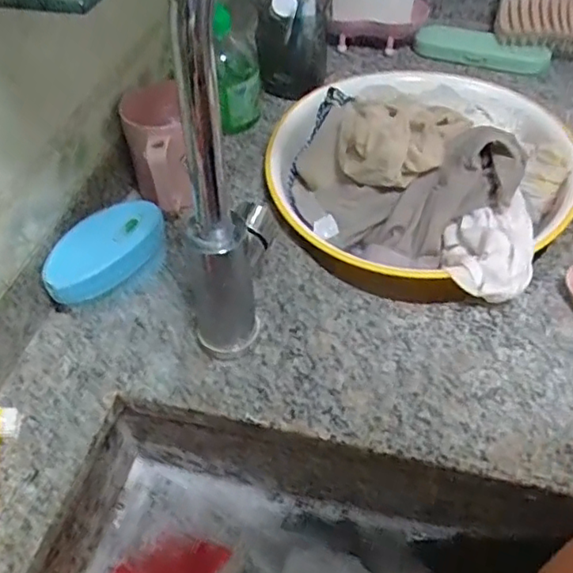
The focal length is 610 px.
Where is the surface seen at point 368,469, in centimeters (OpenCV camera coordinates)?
(6.0, 13.5, 45.4)

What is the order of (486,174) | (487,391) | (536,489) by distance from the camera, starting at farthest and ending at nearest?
(486,174)
(487,391)
(536,489)

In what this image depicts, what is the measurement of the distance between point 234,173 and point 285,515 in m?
0.338

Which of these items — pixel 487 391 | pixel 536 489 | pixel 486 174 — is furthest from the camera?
pixel 486 174

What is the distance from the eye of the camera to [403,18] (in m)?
0.764

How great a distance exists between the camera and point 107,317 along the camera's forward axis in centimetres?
51.5

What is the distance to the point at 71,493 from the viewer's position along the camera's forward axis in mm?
420

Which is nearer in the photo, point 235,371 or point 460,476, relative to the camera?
point 460,476

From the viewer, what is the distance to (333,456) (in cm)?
45.5

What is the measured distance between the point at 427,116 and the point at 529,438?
296 mm

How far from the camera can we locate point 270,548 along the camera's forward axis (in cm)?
49.4

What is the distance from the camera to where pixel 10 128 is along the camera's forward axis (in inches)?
16.78

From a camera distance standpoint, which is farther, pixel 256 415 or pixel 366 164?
pixel 366 164

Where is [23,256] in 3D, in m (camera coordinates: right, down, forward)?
(-0.205, -0.023, 0.472)

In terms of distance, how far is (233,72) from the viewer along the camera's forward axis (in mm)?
652

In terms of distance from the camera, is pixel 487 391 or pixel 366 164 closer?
pixel 487 391

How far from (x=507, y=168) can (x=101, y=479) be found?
0.419 meters

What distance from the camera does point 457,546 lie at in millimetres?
486

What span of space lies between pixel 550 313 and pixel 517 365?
0.214ft

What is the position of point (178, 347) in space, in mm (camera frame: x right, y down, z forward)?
(-87, 49, 493)

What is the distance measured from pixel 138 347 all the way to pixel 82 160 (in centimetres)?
17.3

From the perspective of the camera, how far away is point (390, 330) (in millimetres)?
500

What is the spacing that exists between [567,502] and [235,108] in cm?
48.9
